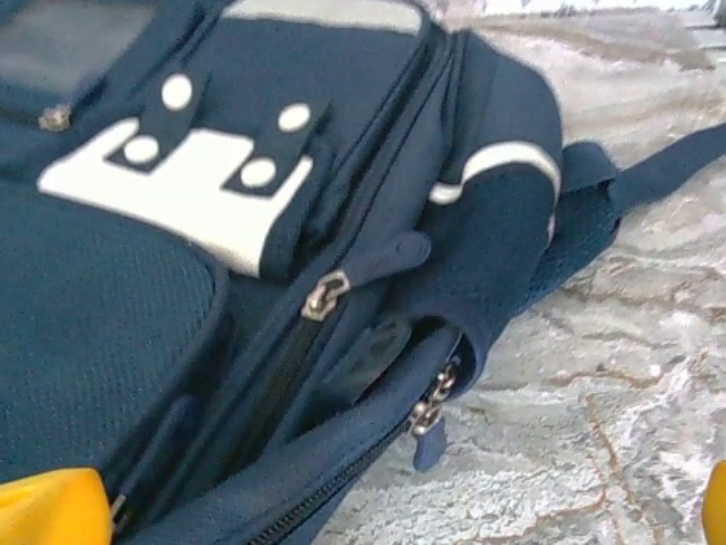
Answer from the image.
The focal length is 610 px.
(1) Relative to the camera, is point <511, 350> farther off than point <506, 536>?
Solution: yes
(2) Estimate how far from the lens point <395, 287> is. Report lengths in centimeters. Roughly is fine. Digits only.
Solution: 20
(3) Can you tell if point <353, 240> is closer to the camera than point <239, 373>?
Solution: no
